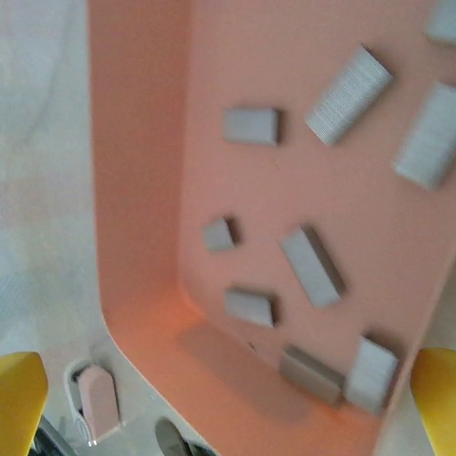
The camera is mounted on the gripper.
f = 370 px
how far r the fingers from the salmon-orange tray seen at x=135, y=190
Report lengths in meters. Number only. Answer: 0.098
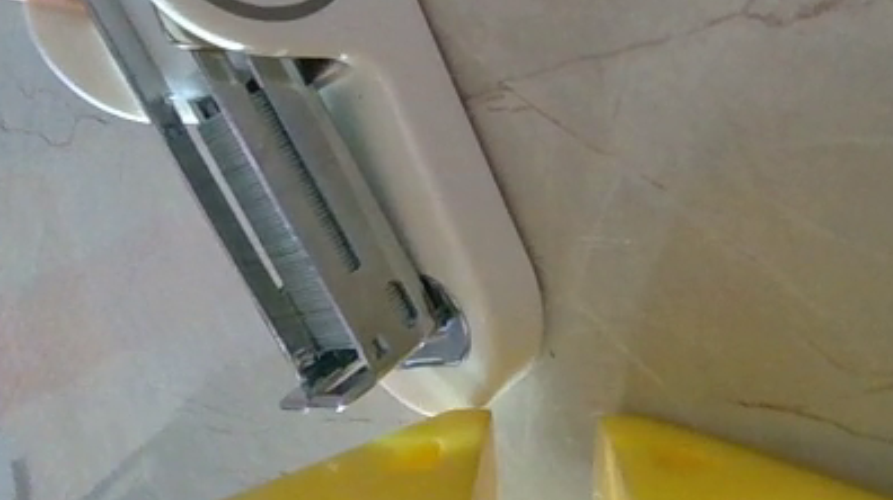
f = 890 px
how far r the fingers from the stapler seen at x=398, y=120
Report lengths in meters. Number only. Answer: 0.039
